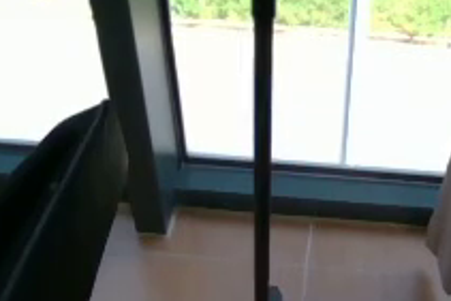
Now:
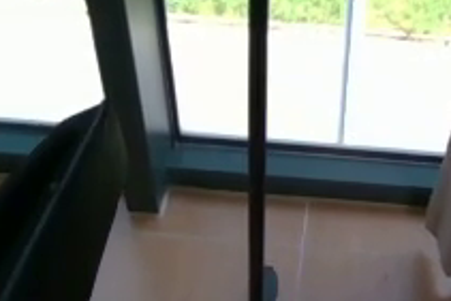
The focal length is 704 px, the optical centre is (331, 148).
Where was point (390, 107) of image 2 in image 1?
[392, 127]
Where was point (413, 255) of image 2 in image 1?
[414, 273]
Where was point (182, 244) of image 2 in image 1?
[188, 260]
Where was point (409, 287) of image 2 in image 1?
out of view
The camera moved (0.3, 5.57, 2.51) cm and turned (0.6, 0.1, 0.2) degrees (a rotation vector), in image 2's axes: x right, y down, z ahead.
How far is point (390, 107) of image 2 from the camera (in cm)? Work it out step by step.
Same point in image 1: (392, 127)
Lens distortion: small
Without the rotation = (392, 127) rotated by (-0.6, -0.1, -0.2) degrees = (391, 134)
Parallax in y = 134 - 107 = 27 px
Pixels from centre = 134 - 148 = -14 px
Depth = (focal length · move down - pixels from centre · move ahead) / parallax = (704 · 5.57 - (-14) · 2.51) / 27 = (3921.28 - (-35.14)) / 27 = 3956.42 / 27 = 146.5 cm
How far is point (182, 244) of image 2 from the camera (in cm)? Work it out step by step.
Same point in image 1: (188, 260)
Lens distortion: small
Without the rotation = (188, 260) rotated by (-0.6, -0.1, -0.2) degrees = (187, 268)
Parallax in y = 268 - 244 = 24 px
Pixels from centre = 268 - 148 = 120 px
Depth = (focal length · move down - pixels from centre · move ahead) / parallax = (704 · 5.57 - 120 · 2.51) / 24 = (3921.28 - 301.2) / 24 = 3620.08 / 24 = 150.8 cm
